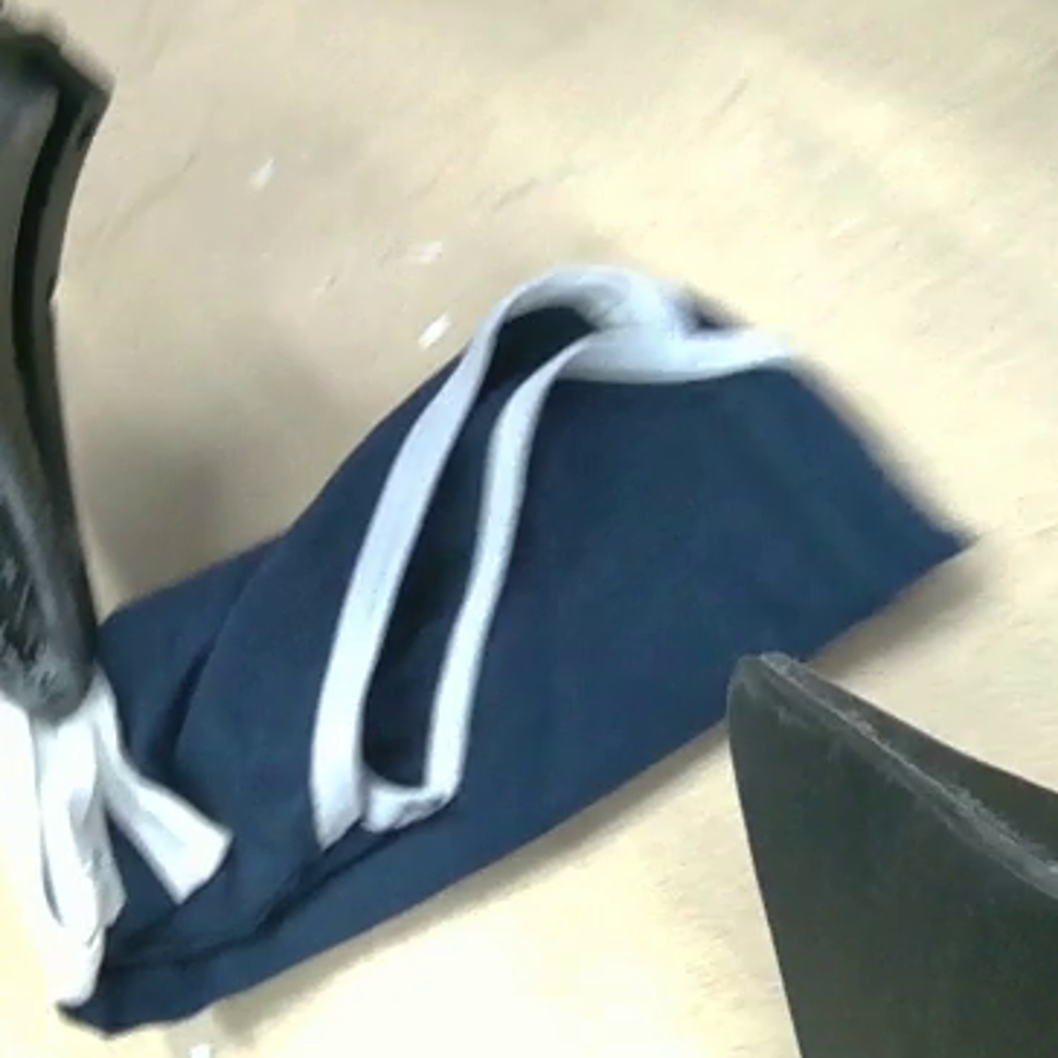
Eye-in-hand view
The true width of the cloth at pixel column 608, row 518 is 81 millimeters.
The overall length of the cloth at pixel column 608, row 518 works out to 185 millimeters.
